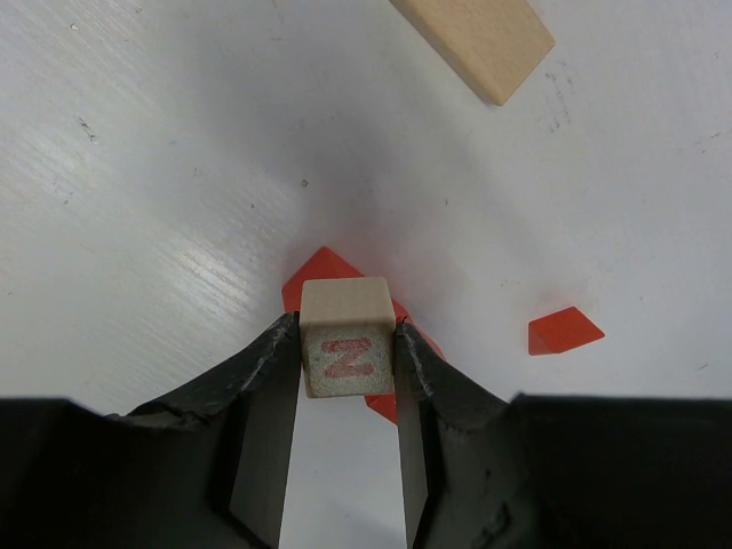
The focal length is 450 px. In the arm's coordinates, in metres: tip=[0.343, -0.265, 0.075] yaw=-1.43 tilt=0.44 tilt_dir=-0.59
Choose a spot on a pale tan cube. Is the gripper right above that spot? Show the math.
Pale tan cube: at (349, 349)
Where the gripper would land: (347, 328)
Offset right in the image ≈ -0.003 m
Offset up in the image ≈ 0.001 m
Image right, in the arm's axes = (cos(yaw), sin(yaw)) = (cos(-1.43), sin(-1.43)) = (0.140, -0.990)
Image up, in the arm's axes = (-sin(yaw), cos(yaw)) = (0.990, 0.140)
Move = offset right × image right + offset up × image up = -0.003 × (0.140, -0.990) + 0.001 × (0.990, 0.140) = (0.001, 0.003) m
New position = tip + move = (0.343, -0.265) + (0.001, 0.003) = (0.344, -0.262) m
Distance to move = √(0.001² + 0.003²) = 0.003 m
Lined up (within 0.02 m)? 0.003 < 0.02, so yes
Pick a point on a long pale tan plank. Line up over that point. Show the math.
Long pale tan plank: at (475, 39)
Where the gripper would land: (347, 328)
Offset right in the image ≈ 0.058 m
Offset up in the image ≈ 0.083 m
Image right, in the arm's axes = (cos(yaw), sin(yaw)) = (cos(-1.43), sin(-1.43)) = (0.140, -0.990)
Image up, in the arm's axes = (-sin(yaw), cos(yaw)) = (0.990, 0.140)
Move = offset right × image right + offset up × image up = 0.058 × (0.140, -0.990) + 0.083 × (0.990, 0.140) = (0.090, -0.046) m
New position = tip + move = (0.343, -0.265) + (0.090, -0.046) = (0.433, -0.311) m
Distance to move = √(0.090² + (-0.046)²) = 0.101 m
Already lined up (within 0.02 m)? 0.101 ≥ 0.02, so no
